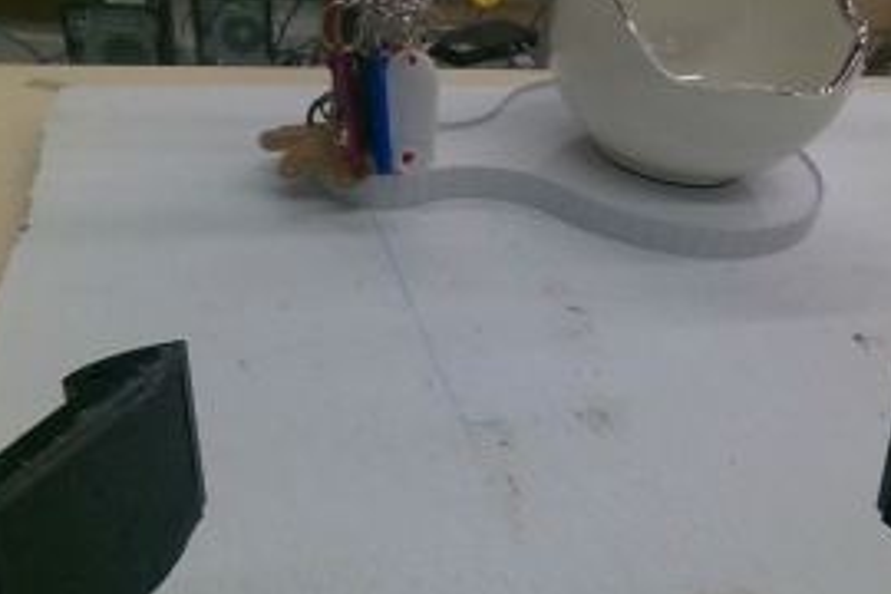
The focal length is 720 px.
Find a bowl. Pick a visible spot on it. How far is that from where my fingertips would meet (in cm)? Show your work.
Where the fingertips would meet: at (529, 380), depth ≈ 11.4 cm
Bowl: at (707, 28), depth ≈ 36.6 cm
Ahead = object depth − fingertip depth = 36.6 − 11.4 = 25.2 cm
Right of the fingertips ≈ 11.3 cm
Down from the fingertips ≈ -16.4 cm
Distance = √(ahead² + right² + down²) = √(25.2² + 11.3² + (-16.4)²) = 32.1 cm
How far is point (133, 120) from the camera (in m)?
0.342
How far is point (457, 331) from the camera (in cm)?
25.2
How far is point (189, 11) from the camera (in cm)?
151.3
